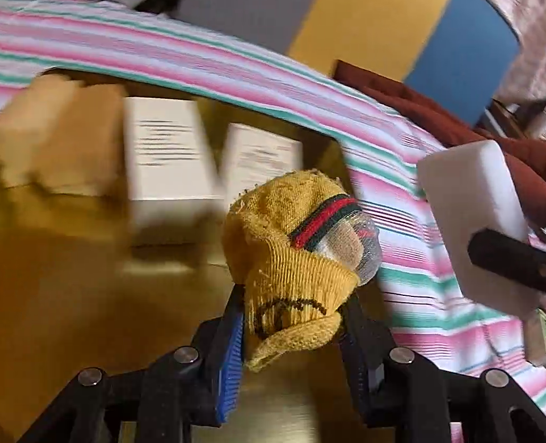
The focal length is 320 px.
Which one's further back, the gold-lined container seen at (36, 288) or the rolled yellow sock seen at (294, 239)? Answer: the gold-lined container
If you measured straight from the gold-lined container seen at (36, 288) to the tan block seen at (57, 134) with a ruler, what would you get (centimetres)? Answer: 9.5 cm
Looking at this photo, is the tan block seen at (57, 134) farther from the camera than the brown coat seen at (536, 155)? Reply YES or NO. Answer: NO
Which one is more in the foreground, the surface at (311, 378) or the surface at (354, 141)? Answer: the surface at (311, 378)
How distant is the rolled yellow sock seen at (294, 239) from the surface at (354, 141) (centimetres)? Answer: 29.8 cm
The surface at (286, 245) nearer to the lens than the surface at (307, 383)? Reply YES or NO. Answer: YES
